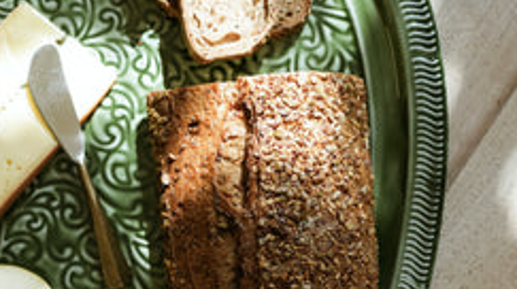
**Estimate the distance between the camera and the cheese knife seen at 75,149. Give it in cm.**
68.0 centimeters

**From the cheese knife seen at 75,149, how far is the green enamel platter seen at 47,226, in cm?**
4.2 centimeters

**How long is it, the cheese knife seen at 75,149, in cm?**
12.7 centimeters

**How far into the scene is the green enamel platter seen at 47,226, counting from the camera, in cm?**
68.8 centimeters

